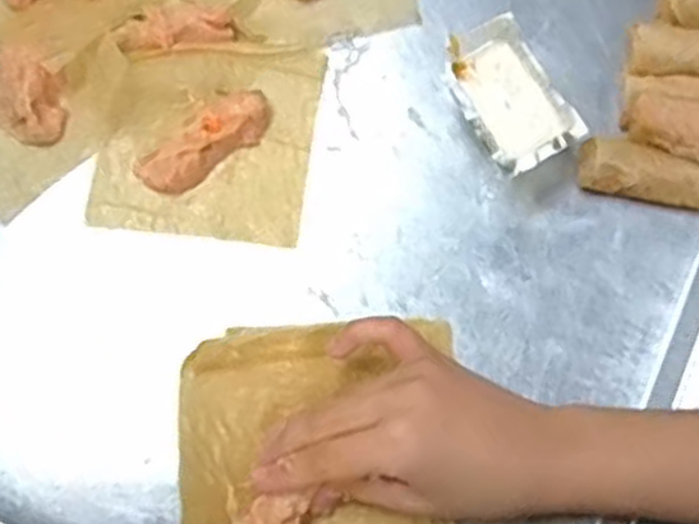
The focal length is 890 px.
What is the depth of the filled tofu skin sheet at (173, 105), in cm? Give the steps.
Opposite edges: (95, 156), (310, 155)
Real size ≈ 11.7 cm
Apparent size = √((310 - 95)² + (156 - 155)²) = 215 px
Distance = focal length · real size / apparent size = 890 · 11.7 / 215 = 48.4 cm
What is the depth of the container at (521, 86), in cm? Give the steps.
Opposite edges: (464, 33), (548, 160)
Real size ≈ 8.3 cm
Apparent size = √((548 - 464)² + (160 - 33)²) = 152 px
Distance = focal length · real size / apparent size = 890 · 8.3 / 152 = 48.6 cm
